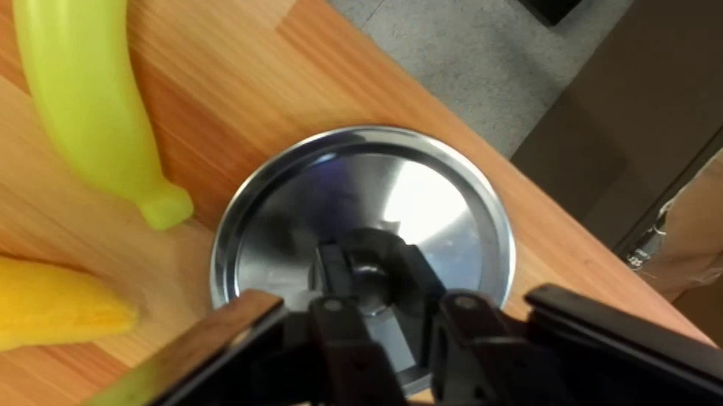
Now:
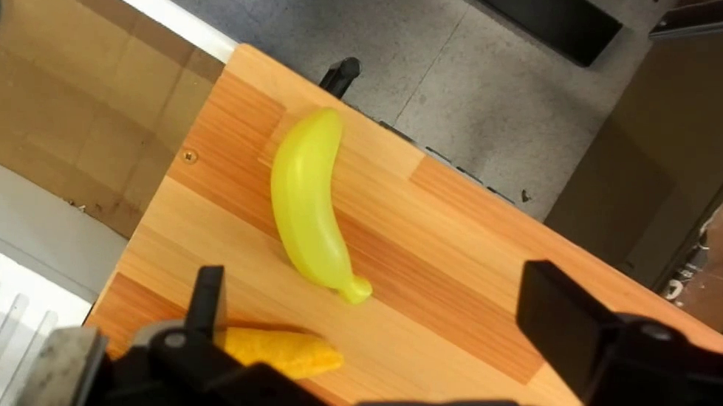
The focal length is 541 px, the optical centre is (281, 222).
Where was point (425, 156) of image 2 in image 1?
out of view
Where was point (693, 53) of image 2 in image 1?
[670, 20]
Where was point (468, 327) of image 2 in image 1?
hidden
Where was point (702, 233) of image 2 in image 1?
[661, 215]
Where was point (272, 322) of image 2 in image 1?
[36, 247]
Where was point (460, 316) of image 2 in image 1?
hidden
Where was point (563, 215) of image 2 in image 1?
hidden
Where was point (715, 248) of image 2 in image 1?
[670, 235]
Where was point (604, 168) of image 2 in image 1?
[554, 142]
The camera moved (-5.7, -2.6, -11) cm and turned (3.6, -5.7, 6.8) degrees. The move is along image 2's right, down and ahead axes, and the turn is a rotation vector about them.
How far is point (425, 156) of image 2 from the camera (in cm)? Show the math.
Match in image 1: out of view, so can't triangulate
Depth by eye ≈ 27.4 cm
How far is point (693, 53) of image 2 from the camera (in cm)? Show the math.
Match in image 1: (670, 20)
Lens distortion: small
Corrected for the turn = (670, 20) rotated by (-3.6, 5.7, -6.8) degrees = (720, -6)
Disparity in y = -6 − 53 = -59 px
Pixels from centre = -6 − 222 = -228 px
Depth = (focal length × move down − pixels from centre × move ahead) ÷ disparity = (541 × (-2.6) − (-228) × (-11)) ÷ (-59) = (-1406.6 − 2508) ÷ (-59) = -3914.6 ÷ (-59) = 66.3 cm
